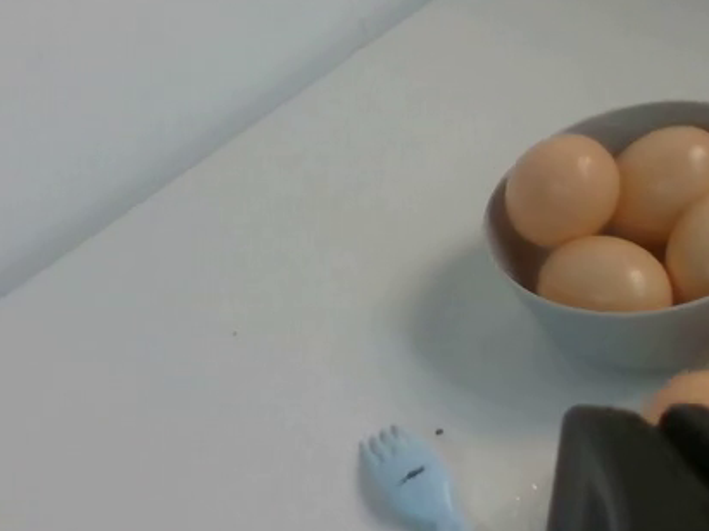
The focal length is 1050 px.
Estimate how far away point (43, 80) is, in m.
0.599
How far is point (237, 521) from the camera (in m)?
0.452
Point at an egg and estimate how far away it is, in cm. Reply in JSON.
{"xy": [563, 183], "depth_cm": 41.1}
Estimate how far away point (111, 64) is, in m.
0.614
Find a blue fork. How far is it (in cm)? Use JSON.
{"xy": [409, 474], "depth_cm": 41.8}
